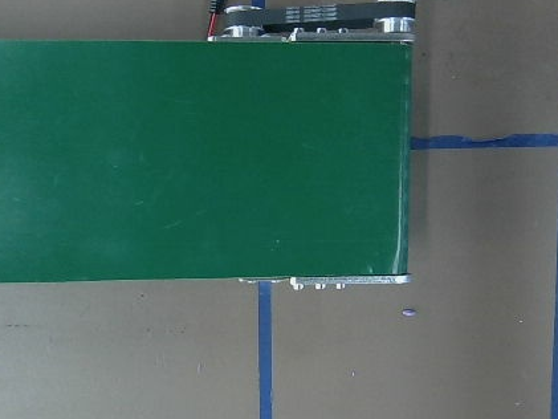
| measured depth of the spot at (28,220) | 38 centimetres |
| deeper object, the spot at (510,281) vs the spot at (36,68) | The spot at (510,281) |
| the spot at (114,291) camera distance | 45 centimetres |
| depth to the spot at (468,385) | 50 centimetres |
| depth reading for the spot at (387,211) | 40 centimetres |
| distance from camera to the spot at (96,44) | 37 centimetres |
